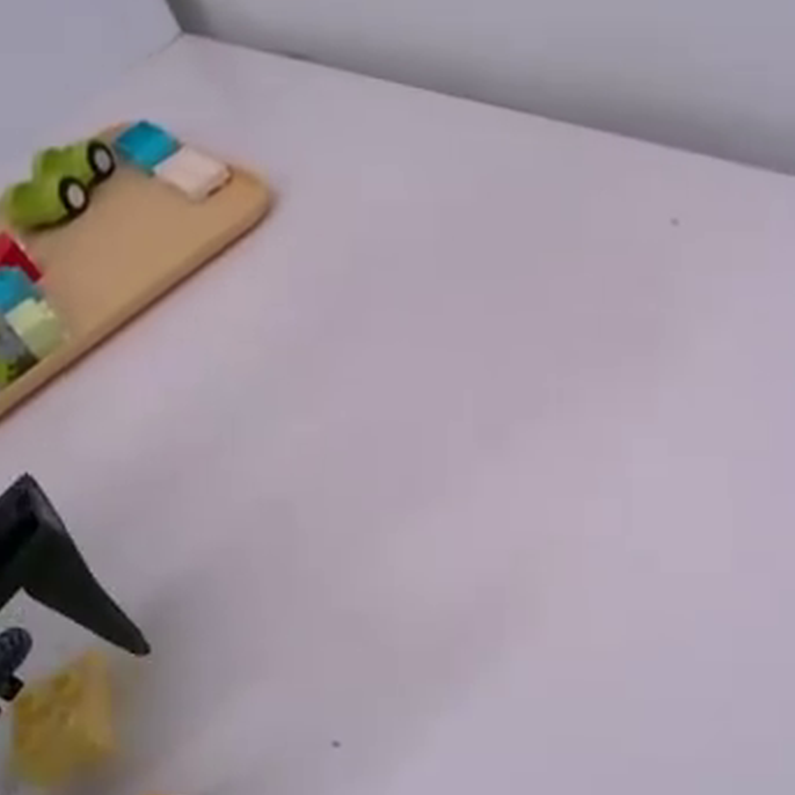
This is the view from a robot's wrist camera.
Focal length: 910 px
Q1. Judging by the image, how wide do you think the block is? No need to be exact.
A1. 40 millimeters

